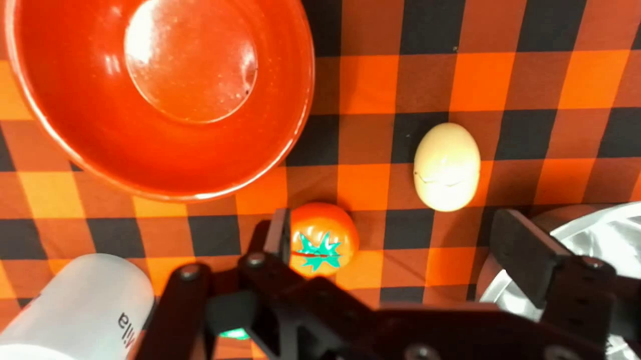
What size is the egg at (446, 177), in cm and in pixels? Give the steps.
Real span ≈ 6.4 cm
Edges: (446, 123), (446, 211)
Apparent span = 211 − 123 = 88 px
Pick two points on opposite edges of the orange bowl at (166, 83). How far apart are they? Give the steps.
Real span ≈ 16.3 cm
Edges: (26, 100), (311, 100)
Apparent span = 311 − 26 = 285 px
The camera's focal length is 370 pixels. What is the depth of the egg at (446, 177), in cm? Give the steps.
Distance from the camera = focal length × real span / apparent span = 370 × 6.4 / 88 = 26.9 cm
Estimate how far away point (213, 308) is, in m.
0.104
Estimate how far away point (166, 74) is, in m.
0.254
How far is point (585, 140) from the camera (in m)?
0.281
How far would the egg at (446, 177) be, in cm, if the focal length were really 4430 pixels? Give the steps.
Distance from the camera = focal length × real span / apparent span = 4430 × 6.4 / 88 = 322.2 cm
